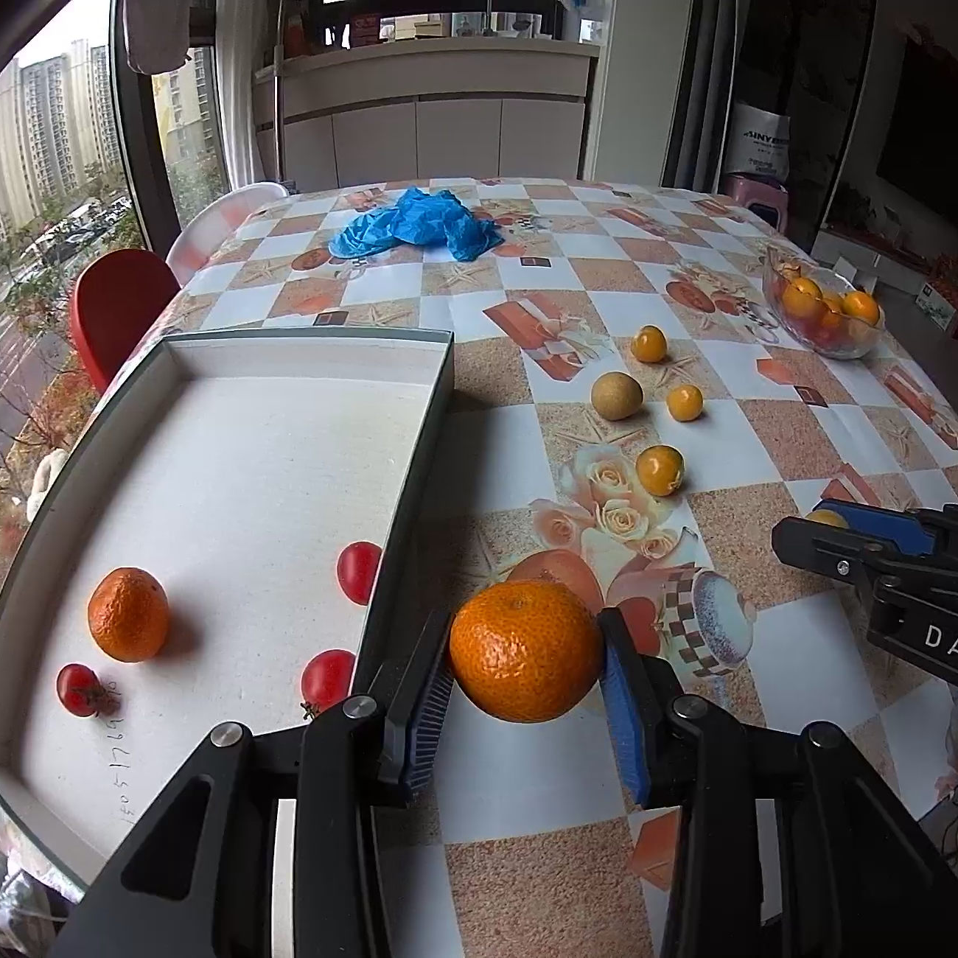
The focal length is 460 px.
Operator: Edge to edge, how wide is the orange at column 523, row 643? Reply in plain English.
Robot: Around 3.6 cm across.
